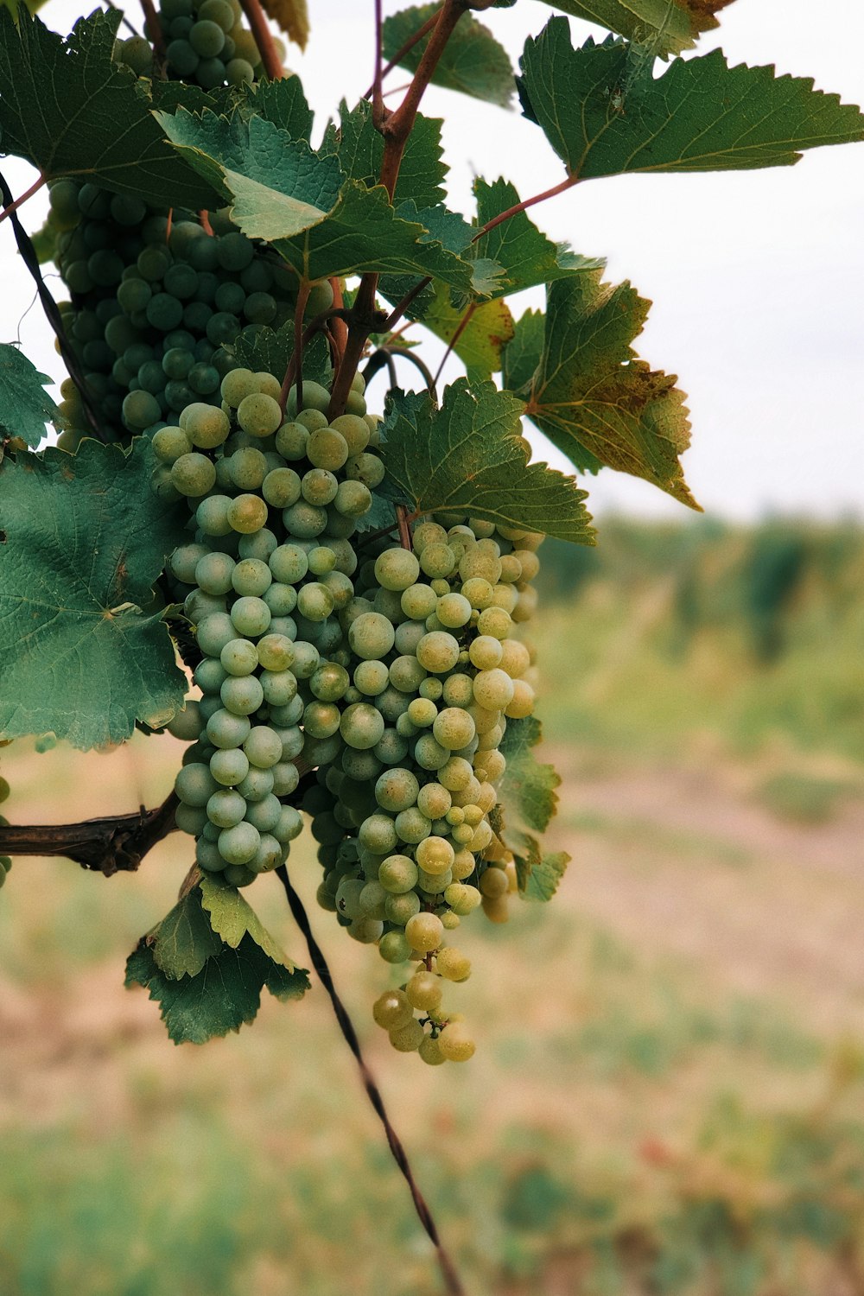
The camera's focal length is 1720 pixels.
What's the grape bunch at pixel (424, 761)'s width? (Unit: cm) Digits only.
6.5
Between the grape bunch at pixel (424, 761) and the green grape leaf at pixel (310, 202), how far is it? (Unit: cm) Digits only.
17.8
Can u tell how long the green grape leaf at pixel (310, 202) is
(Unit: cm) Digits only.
10.9
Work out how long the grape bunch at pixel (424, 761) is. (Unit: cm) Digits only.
17.0
